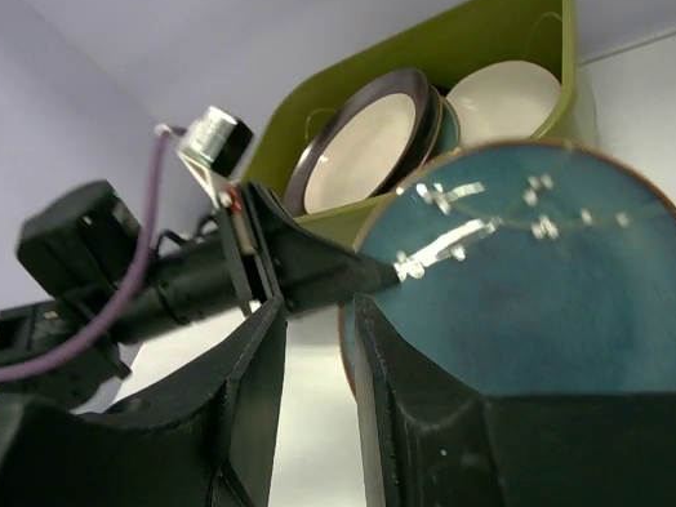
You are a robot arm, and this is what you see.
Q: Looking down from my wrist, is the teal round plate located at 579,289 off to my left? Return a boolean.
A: False
